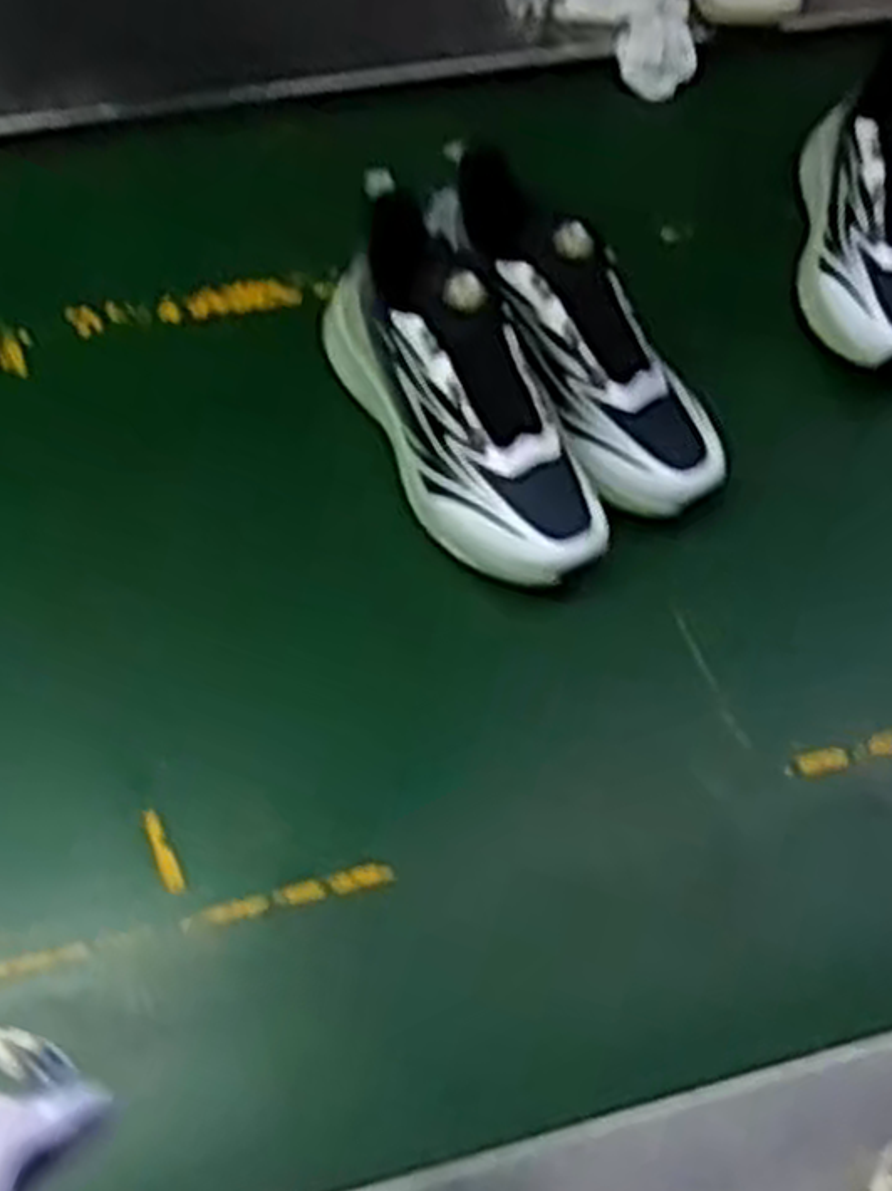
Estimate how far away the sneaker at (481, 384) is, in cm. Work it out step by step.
Edges: (373, 194), (584, 569)
True size across the line of sight ≈ 28.5 cm
Apparent size = sqrt((584 - 373)^2 + (569 - 194)^2) = 430 px
Focal length ≈ 1340 px
Distance from the camera = focal length * true size / apparent size = 1340 * 28.5 / 430 = 88.8 cm
